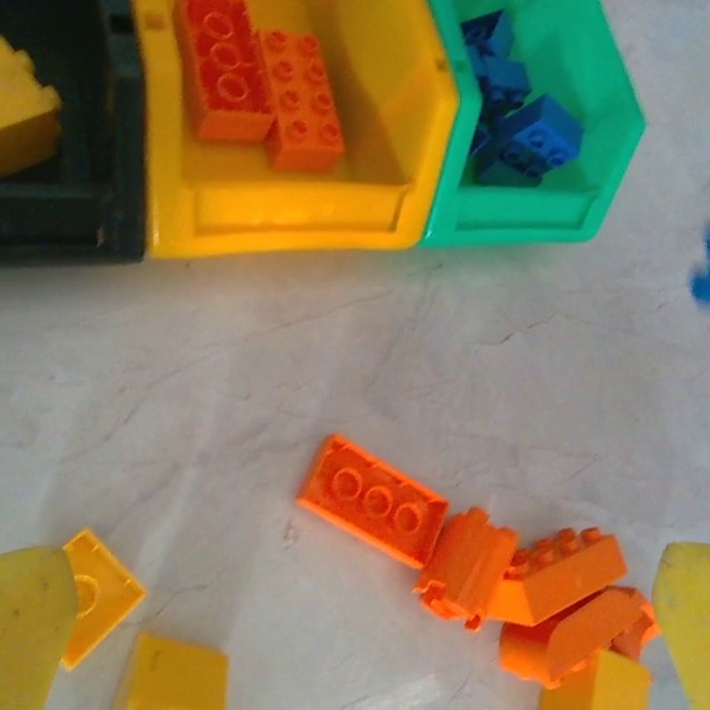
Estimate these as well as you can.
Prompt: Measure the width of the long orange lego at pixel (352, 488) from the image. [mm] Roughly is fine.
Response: 33 millimetres.

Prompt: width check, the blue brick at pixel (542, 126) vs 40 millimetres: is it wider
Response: No.

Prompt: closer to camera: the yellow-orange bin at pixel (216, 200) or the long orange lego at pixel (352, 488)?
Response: The yellow-orange bin.

